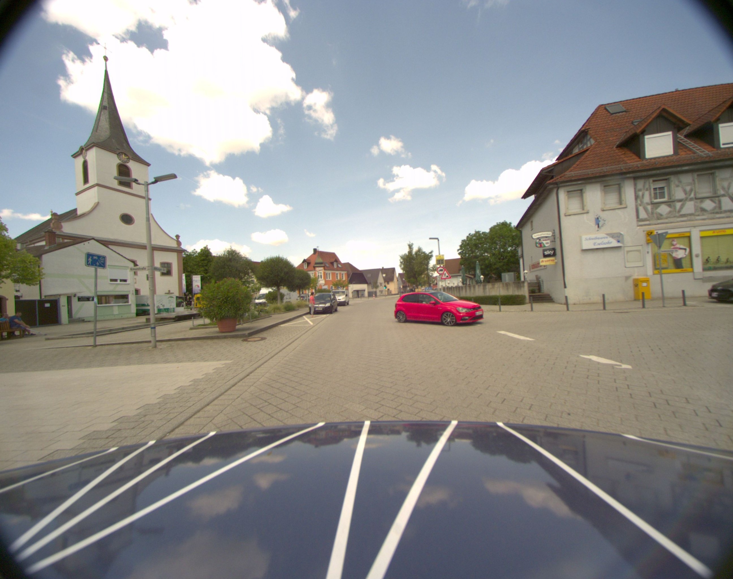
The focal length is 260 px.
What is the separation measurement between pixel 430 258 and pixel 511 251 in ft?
135

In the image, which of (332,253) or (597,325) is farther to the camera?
(332,253)

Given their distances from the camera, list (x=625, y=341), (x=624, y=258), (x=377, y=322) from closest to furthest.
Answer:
(x=625, y=341), (x=377, y=322), (x=624, y=258)

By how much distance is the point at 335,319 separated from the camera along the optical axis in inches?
638

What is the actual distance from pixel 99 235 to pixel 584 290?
59097 millimetres

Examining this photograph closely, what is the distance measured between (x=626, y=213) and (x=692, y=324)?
32.1 ft

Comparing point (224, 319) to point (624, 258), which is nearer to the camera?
point (224, 319)

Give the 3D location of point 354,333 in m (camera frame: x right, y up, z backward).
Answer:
(-0.55, -1.63, -10.17)

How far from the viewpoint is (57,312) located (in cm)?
2171

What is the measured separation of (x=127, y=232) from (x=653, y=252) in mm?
62440

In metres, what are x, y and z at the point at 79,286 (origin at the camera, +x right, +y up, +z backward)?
(-27.35, 0.58, -24.43)

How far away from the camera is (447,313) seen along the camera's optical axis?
10.0 metres

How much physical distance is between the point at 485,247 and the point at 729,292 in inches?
1878

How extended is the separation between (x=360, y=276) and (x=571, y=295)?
61.4 m

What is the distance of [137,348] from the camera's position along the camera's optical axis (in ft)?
28.9

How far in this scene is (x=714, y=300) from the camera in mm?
11829

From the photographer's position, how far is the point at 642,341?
638 centimetres

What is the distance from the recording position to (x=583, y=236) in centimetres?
1528

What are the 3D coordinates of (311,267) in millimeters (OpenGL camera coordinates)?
(-13982, 6154, -64056)

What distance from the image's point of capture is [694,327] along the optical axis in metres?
7.73

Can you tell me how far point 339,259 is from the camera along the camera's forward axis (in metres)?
71.7

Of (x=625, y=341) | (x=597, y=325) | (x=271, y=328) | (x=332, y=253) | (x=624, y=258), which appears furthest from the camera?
(x=332, y=253)
